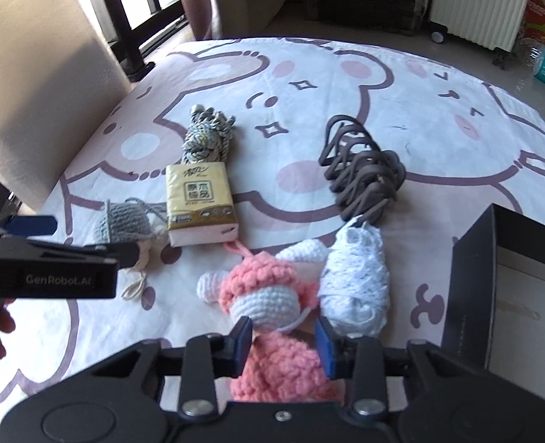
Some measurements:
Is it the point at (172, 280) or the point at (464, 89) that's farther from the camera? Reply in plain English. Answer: Of the point at (172, 280) and the point at (464, 89), the one sitting further away is the point at (464, 89).
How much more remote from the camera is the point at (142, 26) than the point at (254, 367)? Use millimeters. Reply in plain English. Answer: The distance from the camera to the point at (142, 26) minus the distance to the point at (254, 367) comes out to 405mm.
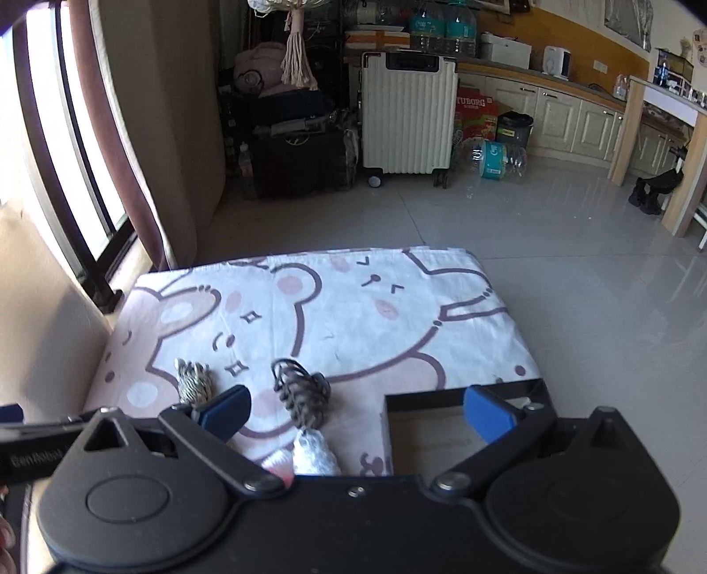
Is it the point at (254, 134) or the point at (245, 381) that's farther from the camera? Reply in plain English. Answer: Of the point at (254, 134) and the point at (245, 381), the one sitting further away is the point at (254, 134).
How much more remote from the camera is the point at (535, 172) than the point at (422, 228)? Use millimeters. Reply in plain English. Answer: The distance from the camera to the point at (535, 172) minus the distance to the point at (422, 228) comes out to 412mm.
